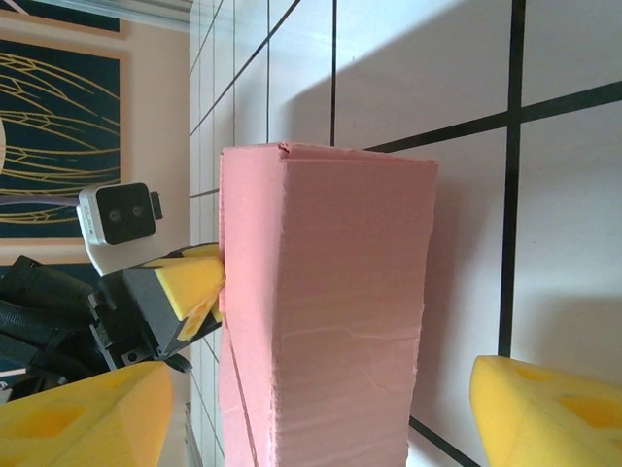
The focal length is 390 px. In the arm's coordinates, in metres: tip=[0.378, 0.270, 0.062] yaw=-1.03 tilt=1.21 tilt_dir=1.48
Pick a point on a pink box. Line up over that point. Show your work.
Pink box: pixel (327, 226)
Spot straight below the gripper: (470, 358)
Offset right in the image ≈ 0.005 m (measured in the arm's xy plane; from this camera angle, the point appears left of the landing spot)
Offset up in the image ≈ 0.037 m
Image right, in the arm's axes = (cos(yaw), sin(yaw)) = (cos(-1.03), sin(-1.03)) = (0.515, -0.857)
Image up, in the arm's axes = (-sin(yaw), cos(yaw)) = (0.857, 0.515)
Move = offset right × image right + offset up × image up = 0.005 × (0.515, -0.857) + 0.037 × (0.857, 0.515) = (0.034, 0.015) m
New position = tip + move = (0.378, 0.270) + (0.034, 0.015) = (0.412, 0.285) m
Length of the move = √(0.034² + 0.015²) = 0.037 m
Lined up before moving (within 0.02 m)? 0.037 ≥ 0.02, so no
